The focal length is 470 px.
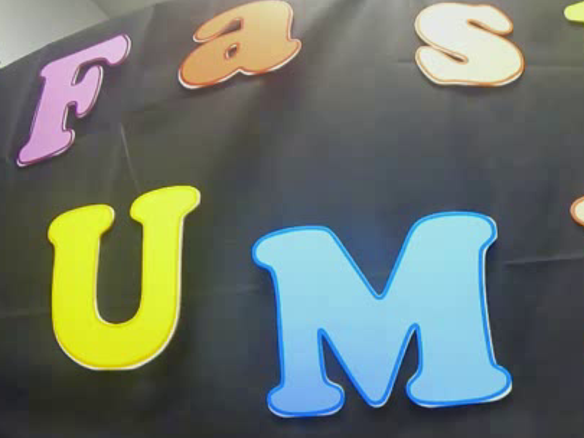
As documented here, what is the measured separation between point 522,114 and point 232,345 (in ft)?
1.915

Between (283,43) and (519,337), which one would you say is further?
(283,43)

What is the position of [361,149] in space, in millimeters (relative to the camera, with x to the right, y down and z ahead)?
(97, -119, 678)

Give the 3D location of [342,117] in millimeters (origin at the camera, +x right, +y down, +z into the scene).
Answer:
(70, -180, 703)

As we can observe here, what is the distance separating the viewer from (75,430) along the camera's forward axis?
26.61 inches

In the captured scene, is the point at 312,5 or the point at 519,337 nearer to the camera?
the point at 519,337

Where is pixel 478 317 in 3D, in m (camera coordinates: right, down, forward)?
(0.246, 0.146, 0.563)

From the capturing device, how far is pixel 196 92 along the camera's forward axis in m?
0.797

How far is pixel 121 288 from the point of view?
0.725 m

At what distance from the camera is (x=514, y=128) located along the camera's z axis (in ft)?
2.060

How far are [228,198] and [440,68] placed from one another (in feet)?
1.323

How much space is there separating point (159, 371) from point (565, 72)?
33.23 inches

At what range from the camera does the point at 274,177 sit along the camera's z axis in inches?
27.57

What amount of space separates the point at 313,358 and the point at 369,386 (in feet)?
0.295

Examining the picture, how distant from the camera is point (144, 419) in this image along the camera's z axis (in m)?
0.657

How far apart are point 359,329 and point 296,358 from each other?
0.101 metres

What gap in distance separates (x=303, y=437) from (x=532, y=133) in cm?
61.2

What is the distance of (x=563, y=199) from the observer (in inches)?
22.74

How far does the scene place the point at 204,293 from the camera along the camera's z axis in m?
0.681

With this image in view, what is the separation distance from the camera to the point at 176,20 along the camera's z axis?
892 mm
